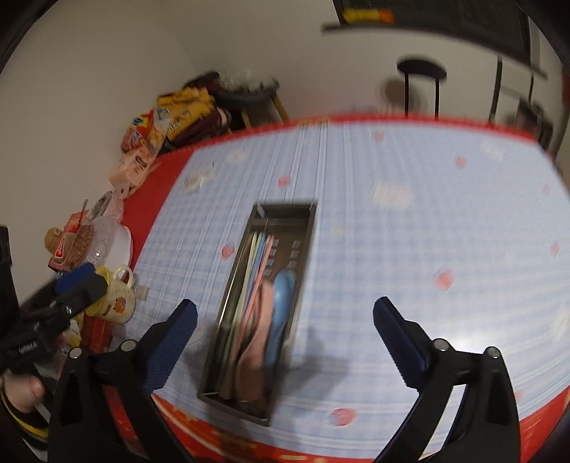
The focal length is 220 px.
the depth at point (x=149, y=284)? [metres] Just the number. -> 0.363
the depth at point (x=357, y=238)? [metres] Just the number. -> 0.292
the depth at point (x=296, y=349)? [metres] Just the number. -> 0.238
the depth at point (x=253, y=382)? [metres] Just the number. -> 0.209
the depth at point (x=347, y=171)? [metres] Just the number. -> 0.363
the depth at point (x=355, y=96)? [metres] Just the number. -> 0.995
